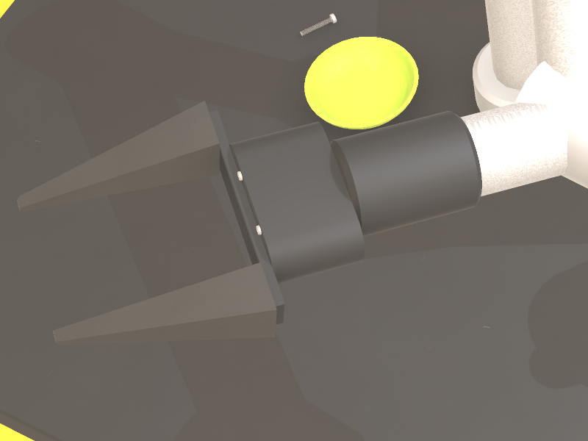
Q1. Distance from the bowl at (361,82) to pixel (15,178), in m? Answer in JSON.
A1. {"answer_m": 0.28}

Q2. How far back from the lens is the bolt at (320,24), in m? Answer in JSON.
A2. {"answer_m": 1.37}

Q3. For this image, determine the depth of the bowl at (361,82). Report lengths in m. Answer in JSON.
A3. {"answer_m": 1.33}

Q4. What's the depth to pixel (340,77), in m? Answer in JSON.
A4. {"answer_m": 1.34}

